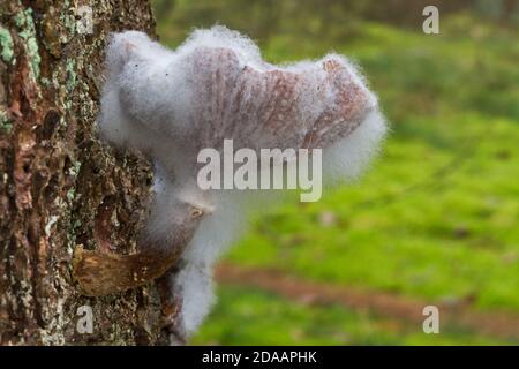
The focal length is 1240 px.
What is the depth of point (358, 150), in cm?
53.1
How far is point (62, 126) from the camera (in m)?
0.494
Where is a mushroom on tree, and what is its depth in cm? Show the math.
Pixel: (204, 119)
Edges: (84, 292), (329, 54)
Span in the image = √((329 - 84)² + (292 - 54)²) = 342 px
Real span ≈ 14.0 cm
Distance = focal length × real span / span in the image = 1240 × 14.0 / 342 = 50.8 cm
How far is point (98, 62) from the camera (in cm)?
52.3
